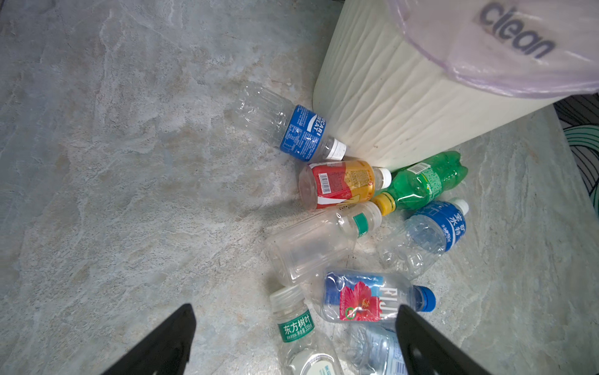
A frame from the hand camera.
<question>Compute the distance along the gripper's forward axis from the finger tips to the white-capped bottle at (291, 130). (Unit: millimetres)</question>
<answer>215 millimetres.</answer>
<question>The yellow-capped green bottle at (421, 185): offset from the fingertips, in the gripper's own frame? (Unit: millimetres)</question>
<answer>Right by 190 millimetres, down by 41 millimetres and forward by 216 millimetres.</answer>
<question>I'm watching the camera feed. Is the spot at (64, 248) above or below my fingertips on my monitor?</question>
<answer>Above.</answer>
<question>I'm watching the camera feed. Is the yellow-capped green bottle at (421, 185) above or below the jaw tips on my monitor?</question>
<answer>Above.</answer>
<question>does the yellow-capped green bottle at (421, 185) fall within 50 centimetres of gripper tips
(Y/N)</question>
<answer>Y.</answer>
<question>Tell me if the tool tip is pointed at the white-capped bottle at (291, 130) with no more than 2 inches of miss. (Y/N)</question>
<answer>Y.</answer>
